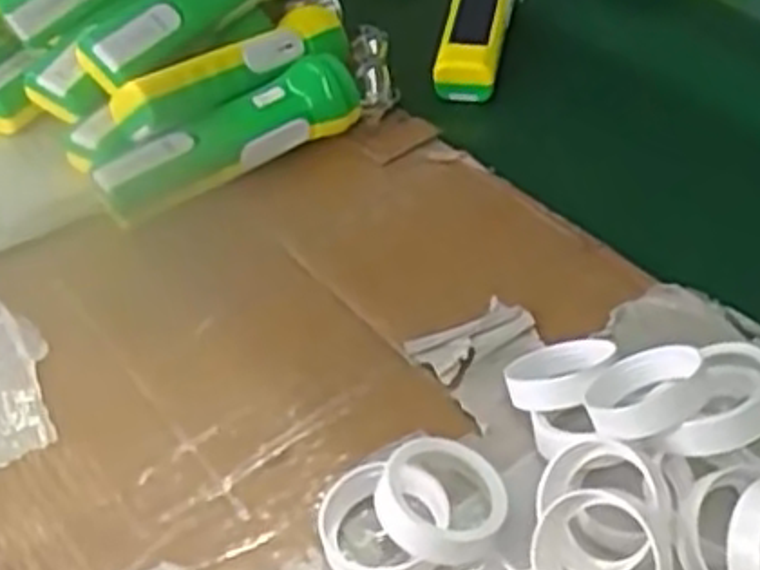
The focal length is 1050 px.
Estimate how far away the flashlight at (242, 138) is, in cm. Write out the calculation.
Edge pixels: (103, 203), (354, 77)
True size ≈ 17.0 cm
Apparent size = √((354 − 103)² + (203 − 77)²) = 281 px
Distance = focal length × true size / apparent size = 1050 × 17.0 / 281 = 63.5 cm
